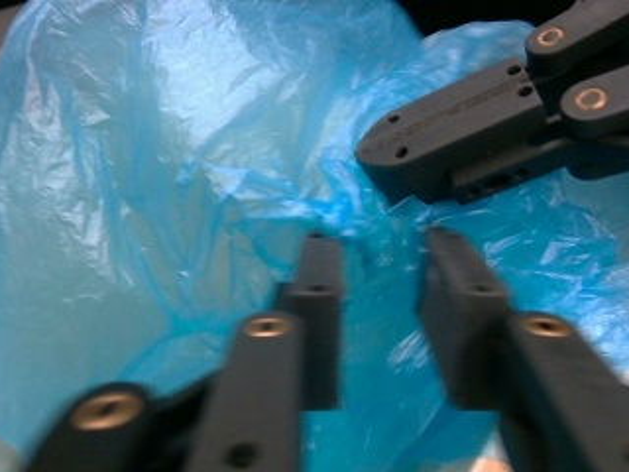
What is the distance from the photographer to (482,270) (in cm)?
7.9

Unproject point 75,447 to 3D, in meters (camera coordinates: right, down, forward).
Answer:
(-0.028, 0.025, 0.051)

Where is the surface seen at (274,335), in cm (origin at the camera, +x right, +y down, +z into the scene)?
(-0.6, 1.5, 6.6)

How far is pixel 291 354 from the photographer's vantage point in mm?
62

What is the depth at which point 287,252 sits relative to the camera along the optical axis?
9.3 cm

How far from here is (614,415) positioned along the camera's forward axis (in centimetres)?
4.8

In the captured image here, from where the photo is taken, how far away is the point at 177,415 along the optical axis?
6.0 cm

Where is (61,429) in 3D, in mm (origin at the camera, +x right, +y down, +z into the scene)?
(-31, 24, 53)

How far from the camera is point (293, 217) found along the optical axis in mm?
92

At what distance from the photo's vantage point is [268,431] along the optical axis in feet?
0.160

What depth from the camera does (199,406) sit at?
0.062 meters

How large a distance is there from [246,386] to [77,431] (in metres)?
0.021

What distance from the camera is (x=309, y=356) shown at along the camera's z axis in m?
0.073

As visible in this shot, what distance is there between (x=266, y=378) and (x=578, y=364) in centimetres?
4.3
